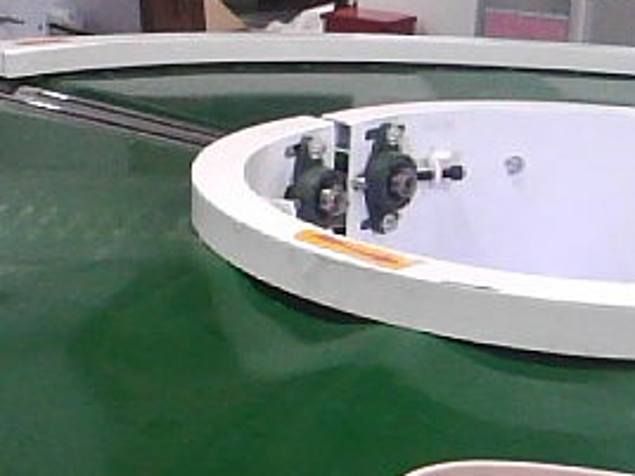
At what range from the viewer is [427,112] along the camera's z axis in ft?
3.781

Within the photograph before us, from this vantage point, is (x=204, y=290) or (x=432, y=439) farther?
(x=204, y=290)

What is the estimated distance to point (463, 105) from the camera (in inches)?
46.15

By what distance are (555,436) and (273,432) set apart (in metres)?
0.134

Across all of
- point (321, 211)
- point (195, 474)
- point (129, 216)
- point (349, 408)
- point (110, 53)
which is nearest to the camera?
point (195, 474)

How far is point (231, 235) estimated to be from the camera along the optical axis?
74.9 cm

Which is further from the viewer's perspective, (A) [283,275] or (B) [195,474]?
(A) [283,275]

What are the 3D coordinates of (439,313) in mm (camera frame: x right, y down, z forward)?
(67, 42, 650)

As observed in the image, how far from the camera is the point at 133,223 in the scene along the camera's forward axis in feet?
2.808

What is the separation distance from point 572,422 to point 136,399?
213 millimetres

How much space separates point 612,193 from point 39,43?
740 mm

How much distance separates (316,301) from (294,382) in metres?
0.103

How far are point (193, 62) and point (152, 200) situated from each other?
0.693m

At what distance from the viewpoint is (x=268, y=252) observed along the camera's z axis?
0.717 metres

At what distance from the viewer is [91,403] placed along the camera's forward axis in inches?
22.31

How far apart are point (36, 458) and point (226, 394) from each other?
4.12 inches

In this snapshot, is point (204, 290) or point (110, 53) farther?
point (110, 53)

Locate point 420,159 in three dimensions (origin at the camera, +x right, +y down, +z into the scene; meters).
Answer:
(0.099, -0.076, 1.137)

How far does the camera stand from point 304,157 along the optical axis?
101.3 centimetres

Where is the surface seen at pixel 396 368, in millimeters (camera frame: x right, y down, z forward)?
(42, 70, 622)

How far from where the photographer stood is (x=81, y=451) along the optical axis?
52.0 cm

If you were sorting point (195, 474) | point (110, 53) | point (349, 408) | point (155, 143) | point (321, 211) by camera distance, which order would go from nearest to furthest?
point (195, 474) → point (349, 408) → point (321, 211) → point (155, 143) → point (110, 53)

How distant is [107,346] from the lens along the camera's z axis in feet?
2.076
